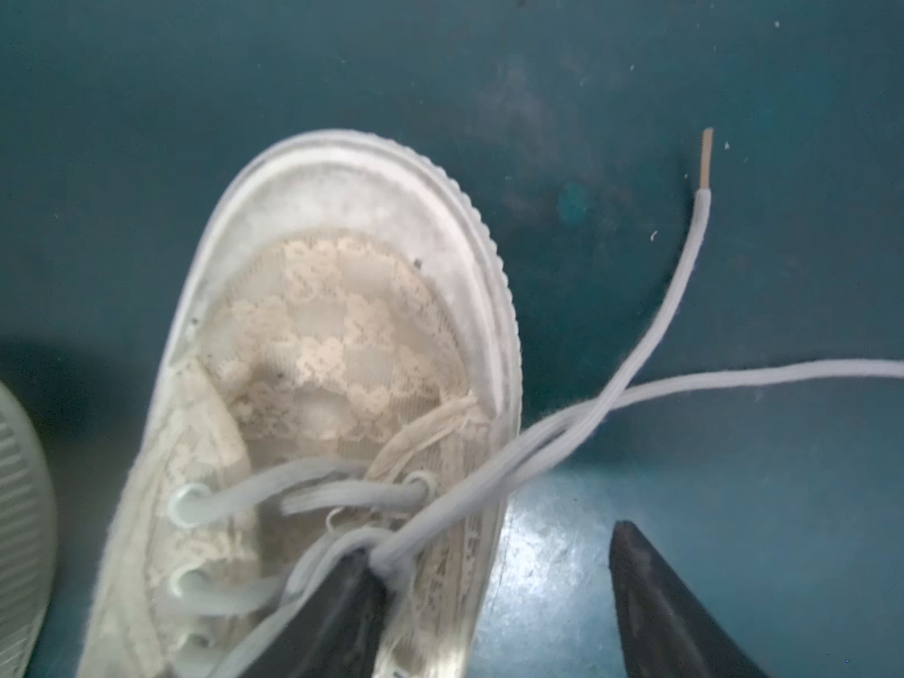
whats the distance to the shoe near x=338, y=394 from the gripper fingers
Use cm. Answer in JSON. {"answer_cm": 5.7}
